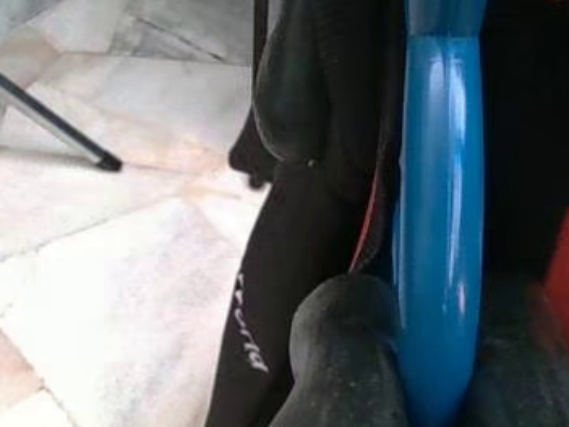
<question>which is deeper pixel 179,197 or pixel 133,25
Reply in plain English.</question>
<answer>Pixel 133,25 is the farther one.</answer>
<question>Which of pixel 459,267 or pixel 109,114 is the shorter distance from the camera? Reply in plain English.</question>
<answer>The closer one is pixel 459,267.</answer>
<question>At what distance from the camera does pixel 135,114 appear? Reply in plain English.</question>
<answer>44 inches from the camera.</answer>
<question>Which is closest to the camera between pixel 373,405 and pixel 130,104? Reply in plain English.</question>
<answer>I'd say pixel 373,405.</answer>
